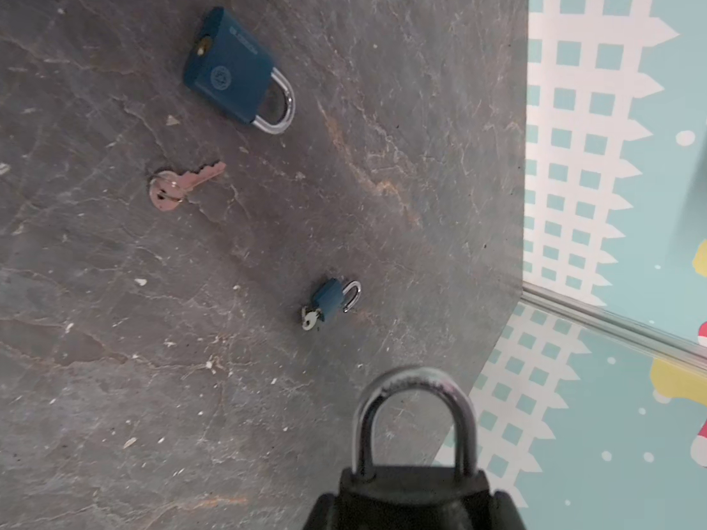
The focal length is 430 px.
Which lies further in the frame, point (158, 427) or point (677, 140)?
point (677, 140)

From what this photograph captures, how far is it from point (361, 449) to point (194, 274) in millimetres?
187

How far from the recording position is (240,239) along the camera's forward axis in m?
0.271

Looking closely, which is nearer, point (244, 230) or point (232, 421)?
point (244, 230)

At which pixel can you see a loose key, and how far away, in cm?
[177, 188], 22.8 cm

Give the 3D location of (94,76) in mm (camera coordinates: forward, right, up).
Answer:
(192, -104, 72)

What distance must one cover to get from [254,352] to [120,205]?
0.431 feet

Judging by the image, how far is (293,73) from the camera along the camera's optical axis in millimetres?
265

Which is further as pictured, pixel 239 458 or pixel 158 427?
pixel 239 458

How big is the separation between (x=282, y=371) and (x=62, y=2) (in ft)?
0.778

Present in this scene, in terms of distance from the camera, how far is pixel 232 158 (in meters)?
0.250

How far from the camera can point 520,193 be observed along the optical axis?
0.649 m

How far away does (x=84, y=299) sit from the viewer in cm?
21.5

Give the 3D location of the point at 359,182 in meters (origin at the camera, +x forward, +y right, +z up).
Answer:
(0.341, 0.007, 0.060)

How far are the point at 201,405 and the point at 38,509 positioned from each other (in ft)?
0.281

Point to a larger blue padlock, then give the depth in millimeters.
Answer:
(234, 73), 220 millimeters

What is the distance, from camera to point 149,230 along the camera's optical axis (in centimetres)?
22.8

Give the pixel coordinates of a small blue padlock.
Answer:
(331,302)

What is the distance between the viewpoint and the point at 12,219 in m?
0.186

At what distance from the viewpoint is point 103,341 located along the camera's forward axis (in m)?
0.227
